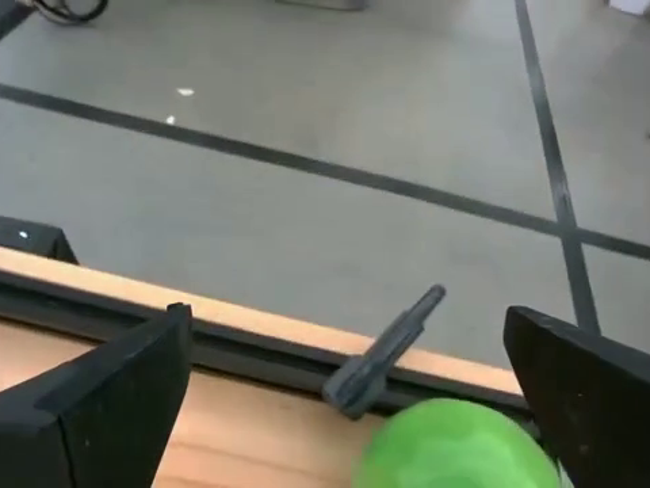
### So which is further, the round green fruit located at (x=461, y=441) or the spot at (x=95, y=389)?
round green fruit located at (x=461, y=441)

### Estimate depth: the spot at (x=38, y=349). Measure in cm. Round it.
22

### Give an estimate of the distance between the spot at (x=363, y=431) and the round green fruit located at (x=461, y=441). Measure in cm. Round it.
7

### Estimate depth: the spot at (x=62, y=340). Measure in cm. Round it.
23

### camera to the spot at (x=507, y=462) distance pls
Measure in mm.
163

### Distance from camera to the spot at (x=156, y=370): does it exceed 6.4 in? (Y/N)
N

